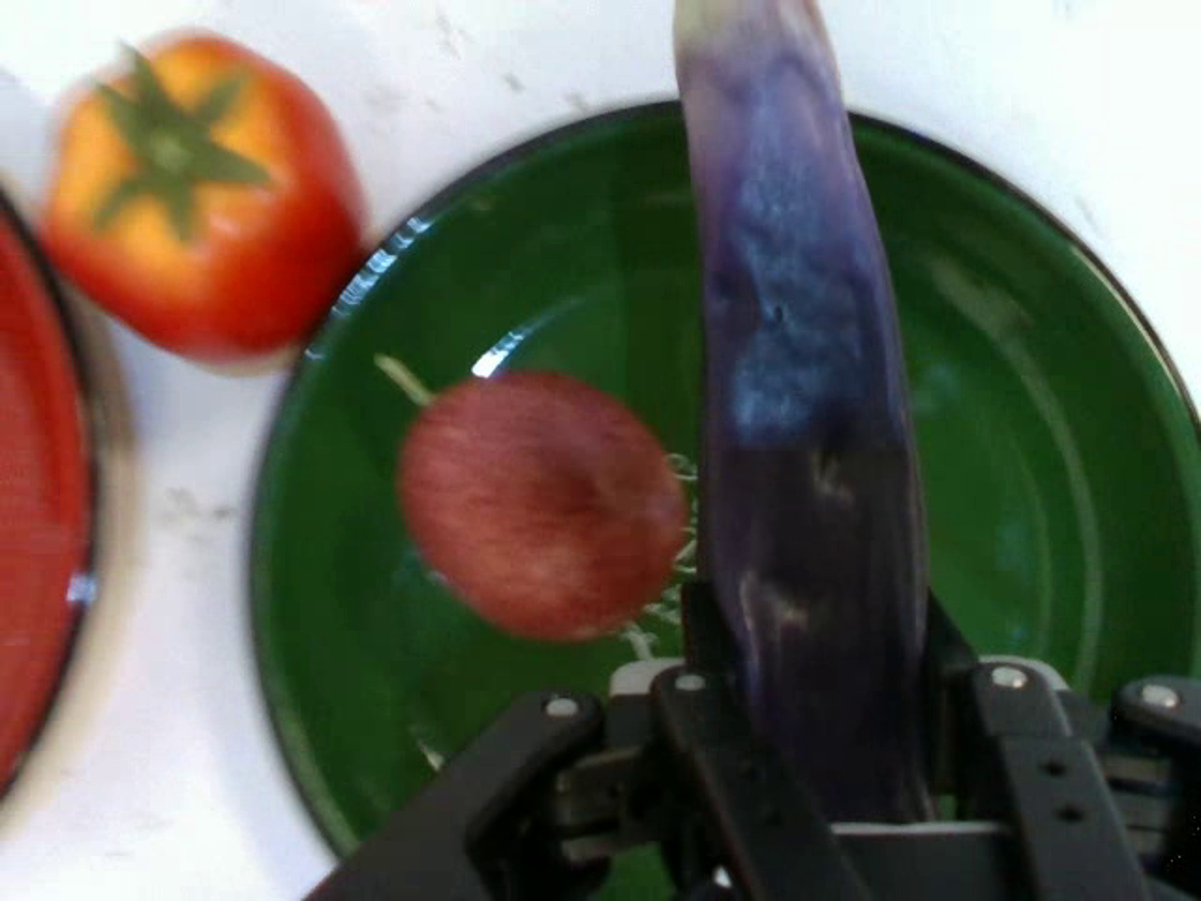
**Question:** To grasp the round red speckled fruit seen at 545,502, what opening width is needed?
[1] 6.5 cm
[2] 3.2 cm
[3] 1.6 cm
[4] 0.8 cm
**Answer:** 1

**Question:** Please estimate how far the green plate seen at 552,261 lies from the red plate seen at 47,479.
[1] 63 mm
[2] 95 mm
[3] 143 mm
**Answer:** 3

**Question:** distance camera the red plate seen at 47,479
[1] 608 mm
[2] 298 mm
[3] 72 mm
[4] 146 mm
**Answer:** 2

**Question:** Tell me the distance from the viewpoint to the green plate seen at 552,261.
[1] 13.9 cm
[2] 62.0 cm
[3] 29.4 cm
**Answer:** 3

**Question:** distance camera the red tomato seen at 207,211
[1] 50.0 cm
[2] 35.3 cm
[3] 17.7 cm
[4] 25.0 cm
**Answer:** 4

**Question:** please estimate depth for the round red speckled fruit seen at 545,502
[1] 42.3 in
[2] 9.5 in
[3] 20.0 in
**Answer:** 2

